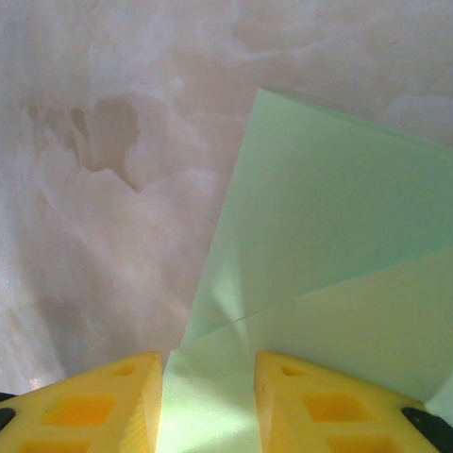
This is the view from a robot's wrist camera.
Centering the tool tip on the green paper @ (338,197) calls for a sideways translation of 2.5 centimeters to the right.
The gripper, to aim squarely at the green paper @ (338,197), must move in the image up.
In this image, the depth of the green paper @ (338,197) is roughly 7.2 centimeters.
